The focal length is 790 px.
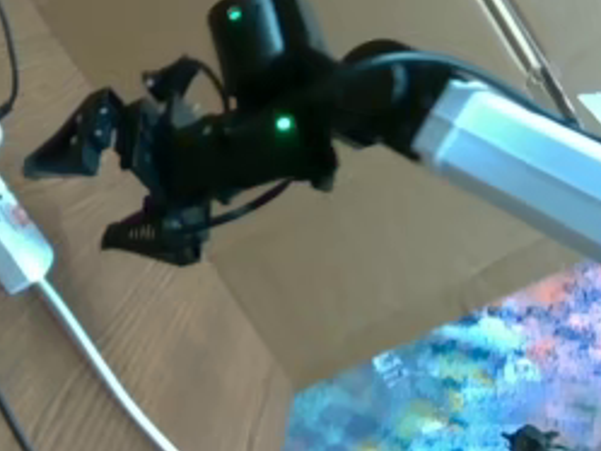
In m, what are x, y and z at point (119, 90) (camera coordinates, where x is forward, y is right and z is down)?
(0.942, -0.223, -0.167)

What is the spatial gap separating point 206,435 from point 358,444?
369 millimetres

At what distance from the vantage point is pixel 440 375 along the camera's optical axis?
103.5cm

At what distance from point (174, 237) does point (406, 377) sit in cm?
55.4

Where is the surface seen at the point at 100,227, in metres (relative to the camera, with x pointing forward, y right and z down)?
(0.777, -0.203, 0.003)

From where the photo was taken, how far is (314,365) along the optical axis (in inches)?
40.24

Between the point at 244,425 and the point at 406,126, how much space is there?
0.476 m

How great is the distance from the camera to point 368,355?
101.0 cm

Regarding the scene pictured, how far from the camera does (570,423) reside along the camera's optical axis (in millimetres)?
1045

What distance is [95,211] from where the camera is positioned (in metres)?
0.783

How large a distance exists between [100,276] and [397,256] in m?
0.380

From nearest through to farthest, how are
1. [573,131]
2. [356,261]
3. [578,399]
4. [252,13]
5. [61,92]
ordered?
[573,131]
[252,13]
[61,92]
[356,261]
[578,399]

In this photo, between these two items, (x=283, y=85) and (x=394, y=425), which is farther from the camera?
(x=394, y=425)

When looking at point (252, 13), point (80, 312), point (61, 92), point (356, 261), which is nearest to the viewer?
point (252, 13)

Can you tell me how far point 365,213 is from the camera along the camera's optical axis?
949 millimetres

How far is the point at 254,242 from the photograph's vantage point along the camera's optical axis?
3.202ft

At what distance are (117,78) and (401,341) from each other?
47.2cm

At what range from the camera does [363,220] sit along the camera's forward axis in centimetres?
95.1

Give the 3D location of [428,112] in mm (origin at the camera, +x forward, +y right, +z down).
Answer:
(467, 70, -65)

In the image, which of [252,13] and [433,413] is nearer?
[252,13]

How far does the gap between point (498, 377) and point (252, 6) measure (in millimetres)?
674

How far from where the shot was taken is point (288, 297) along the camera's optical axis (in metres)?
0.993

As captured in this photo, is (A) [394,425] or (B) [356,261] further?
(A) [394,425]
